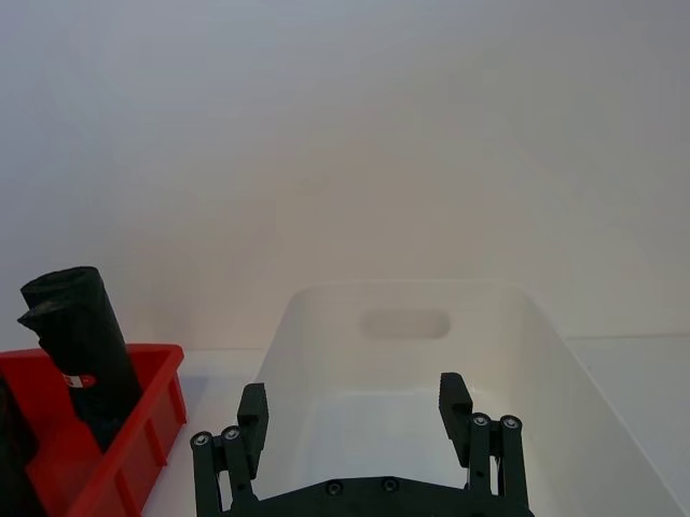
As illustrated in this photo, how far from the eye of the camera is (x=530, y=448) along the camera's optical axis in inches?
11.94

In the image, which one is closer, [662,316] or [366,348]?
[366,348]

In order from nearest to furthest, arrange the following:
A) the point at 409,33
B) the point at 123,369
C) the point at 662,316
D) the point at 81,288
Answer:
the point at 81,288 → the point at 123,369 → the point at 409,33 → the point at 662,316

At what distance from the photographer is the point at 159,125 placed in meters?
0.389

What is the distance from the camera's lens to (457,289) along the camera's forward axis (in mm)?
351

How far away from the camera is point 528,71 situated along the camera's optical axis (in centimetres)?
35.7

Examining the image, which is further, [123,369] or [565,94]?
[565,94]

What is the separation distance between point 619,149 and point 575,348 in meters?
0.205

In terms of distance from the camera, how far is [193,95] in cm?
37.7

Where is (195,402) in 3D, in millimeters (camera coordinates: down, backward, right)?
(139, -408, -143)

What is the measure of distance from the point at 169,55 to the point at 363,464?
37.6 centimetres

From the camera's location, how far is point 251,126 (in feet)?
1.266

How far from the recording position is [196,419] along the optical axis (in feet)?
1.266

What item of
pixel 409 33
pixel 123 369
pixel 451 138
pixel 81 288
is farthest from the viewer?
pixel 451 138

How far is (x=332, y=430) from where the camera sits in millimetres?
358

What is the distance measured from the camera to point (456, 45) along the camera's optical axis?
0.351 metres

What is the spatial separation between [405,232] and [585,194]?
0.171 metres

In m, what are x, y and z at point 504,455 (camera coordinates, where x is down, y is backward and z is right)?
(0.061, -0.130, 0.049)

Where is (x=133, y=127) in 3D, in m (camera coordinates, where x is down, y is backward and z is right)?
(-0.122, -0.391, -0.195)

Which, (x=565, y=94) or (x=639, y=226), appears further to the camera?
(x=639, y=226)

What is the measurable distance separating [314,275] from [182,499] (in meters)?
0.227

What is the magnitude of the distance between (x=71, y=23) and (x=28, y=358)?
296mm

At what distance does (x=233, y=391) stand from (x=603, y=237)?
394 mm
